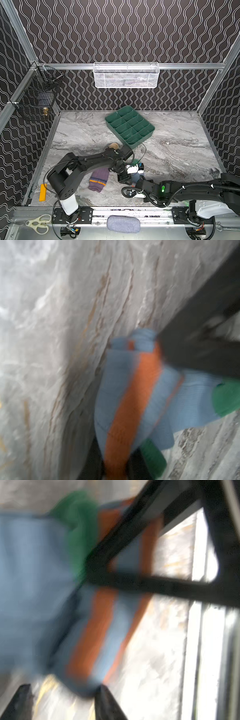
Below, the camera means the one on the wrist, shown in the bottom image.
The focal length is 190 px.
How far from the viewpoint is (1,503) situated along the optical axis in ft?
0.316

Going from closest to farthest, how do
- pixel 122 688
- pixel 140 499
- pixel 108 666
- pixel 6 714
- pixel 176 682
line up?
1. pixel 6 714
2. pixel 140 499
3. pixel 108 666
4. pixel 122 688
5. pixel 176 682

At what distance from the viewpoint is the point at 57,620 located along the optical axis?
11.9 centimetres

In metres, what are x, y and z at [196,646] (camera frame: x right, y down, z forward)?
(0.061, 0.036, 0.195)

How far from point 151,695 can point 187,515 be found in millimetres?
126

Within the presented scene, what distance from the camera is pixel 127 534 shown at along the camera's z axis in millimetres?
101

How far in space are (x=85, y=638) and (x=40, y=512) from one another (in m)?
0.077

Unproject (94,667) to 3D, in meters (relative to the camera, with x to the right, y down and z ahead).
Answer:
(-0.015, 0.035, 0.109)

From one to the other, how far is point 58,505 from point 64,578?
0.143 feet

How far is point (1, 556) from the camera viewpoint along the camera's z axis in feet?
0.320

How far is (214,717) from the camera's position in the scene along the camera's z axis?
211 mm

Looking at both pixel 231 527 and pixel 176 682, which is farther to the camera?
pixel 176 682

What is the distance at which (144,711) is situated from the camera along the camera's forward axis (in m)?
0.168

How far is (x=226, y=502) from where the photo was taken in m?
0.072

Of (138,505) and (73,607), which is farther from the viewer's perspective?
(73,607)

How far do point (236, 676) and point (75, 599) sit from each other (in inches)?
6.84

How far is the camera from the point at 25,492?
0.104 meters

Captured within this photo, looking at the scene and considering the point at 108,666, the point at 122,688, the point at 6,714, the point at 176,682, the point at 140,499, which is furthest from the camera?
the point at 176,682

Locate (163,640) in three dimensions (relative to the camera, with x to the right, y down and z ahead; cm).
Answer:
(3.2, 3.0, 17.5)

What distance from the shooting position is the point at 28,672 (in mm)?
113

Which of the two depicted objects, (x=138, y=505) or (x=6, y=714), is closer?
(x=6, y=714)

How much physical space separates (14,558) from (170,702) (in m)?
0.165

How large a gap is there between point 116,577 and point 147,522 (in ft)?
0.097
